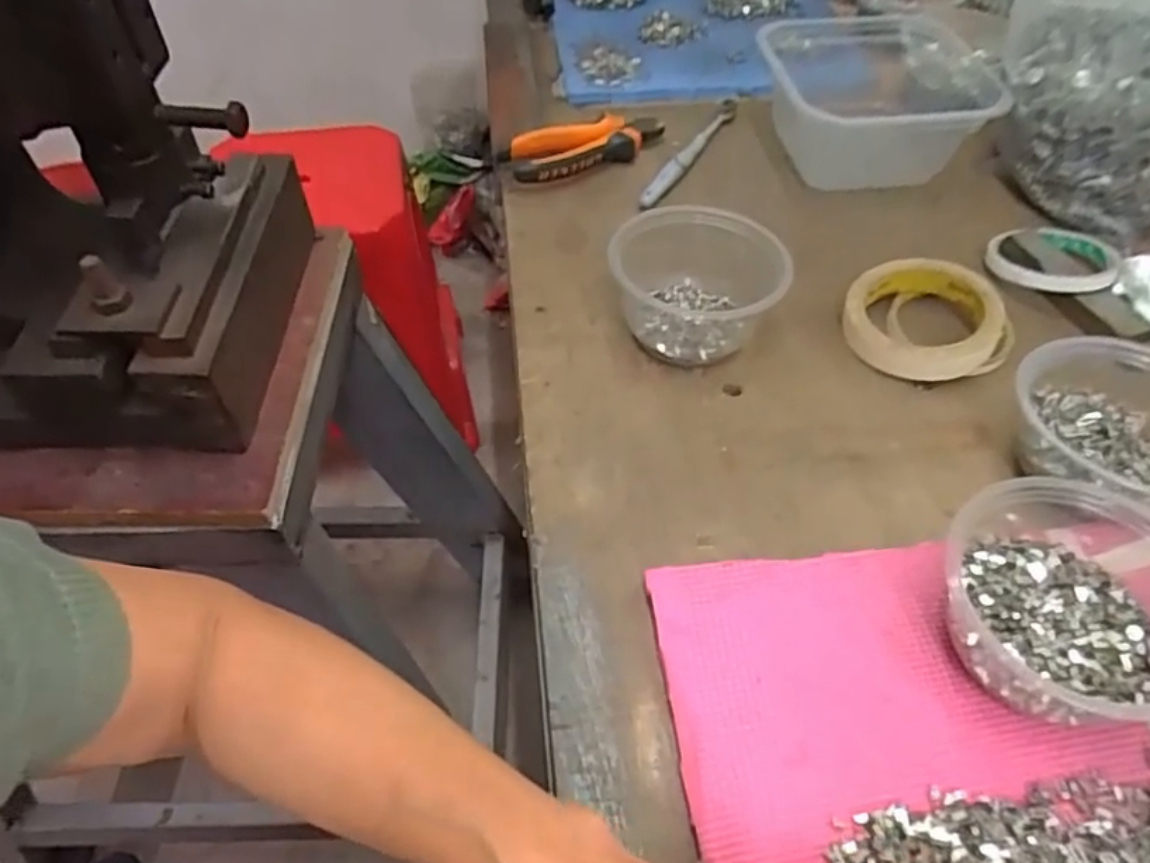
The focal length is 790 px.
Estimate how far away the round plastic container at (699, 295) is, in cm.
53.5
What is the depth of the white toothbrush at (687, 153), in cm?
68.5
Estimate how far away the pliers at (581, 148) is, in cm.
67.7
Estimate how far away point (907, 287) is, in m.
0.526
